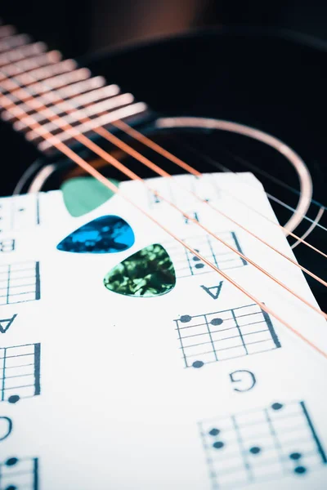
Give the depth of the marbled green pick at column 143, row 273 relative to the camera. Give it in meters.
Its depth is about 0.307 m.

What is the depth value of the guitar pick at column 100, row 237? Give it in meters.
0.323 m from the camera.

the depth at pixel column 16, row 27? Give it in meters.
That's 0.481 m.

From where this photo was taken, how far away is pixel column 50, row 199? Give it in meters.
Roughly 0.340 m from the viewpoint.

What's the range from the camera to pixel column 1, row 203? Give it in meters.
Looks like 0.339 m.

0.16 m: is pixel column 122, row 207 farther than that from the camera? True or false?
True.

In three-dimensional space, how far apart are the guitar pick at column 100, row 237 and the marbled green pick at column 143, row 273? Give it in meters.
Roughly 0.028 m in a straight line.

